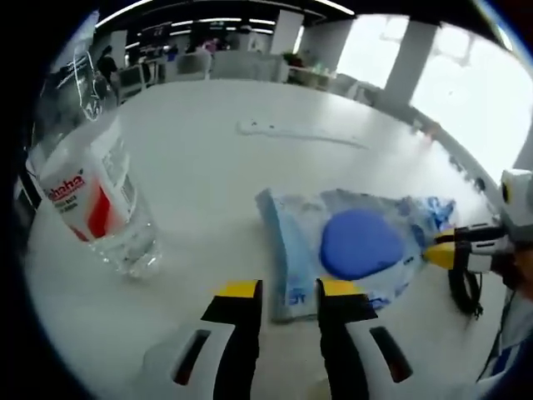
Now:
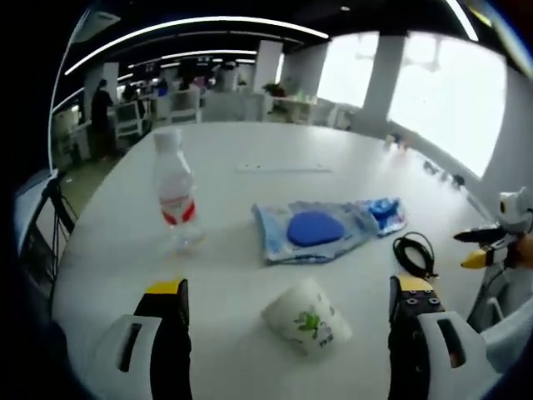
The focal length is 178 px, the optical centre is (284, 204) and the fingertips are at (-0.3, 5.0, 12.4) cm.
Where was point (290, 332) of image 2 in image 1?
out of view
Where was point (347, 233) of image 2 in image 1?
[407, 253]
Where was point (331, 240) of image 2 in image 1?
[389, 266]
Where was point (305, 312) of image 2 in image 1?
out of view
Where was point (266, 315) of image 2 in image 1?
out of view
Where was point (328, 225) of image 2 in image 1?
[384, 238]
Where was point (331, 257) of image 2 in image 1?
[390, 299]
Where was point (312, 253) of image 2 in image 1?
[364, 294]
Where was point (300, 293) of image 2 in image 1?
out of view
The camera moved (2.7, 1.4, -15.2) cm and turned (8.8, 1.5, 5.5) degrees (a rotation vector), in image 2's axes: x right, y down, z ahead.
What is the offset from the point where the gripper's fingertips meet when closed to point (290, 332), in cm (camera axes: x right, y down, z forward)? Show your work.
Same point in image 1: out of view, so can't triangulate
Estimated depth ≈ 13.8 cm
Right of the camera ≈ 0.6 cm
Down from the camera ≈ 12.2 cm
From the fingertips = (right, down, depth) - fingertips = (0.6, 12.2, 13.8) - (-0.3, 5.0, 12.4) = (0.9, 7.2, 1.4) cm
Between the fingers? no
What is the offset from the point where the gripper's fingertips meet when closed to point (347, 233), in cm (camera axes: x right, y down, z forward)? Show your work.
Same point in image 1: (407, 253)
Lens distortion: too large to triangulate
Estimated depth ≈ 31.4 cm
Right of the camera ≈ 11.9 cm
Down from the camera ≈ 5.4 cm
From the fingertips = (right, down, depth) - fingertips = (11.9, 5.4, 31.4) - (-0.3, 5.0, 12.4) = (12.2, 0.4, 19.0) cm
Between the fingers? no
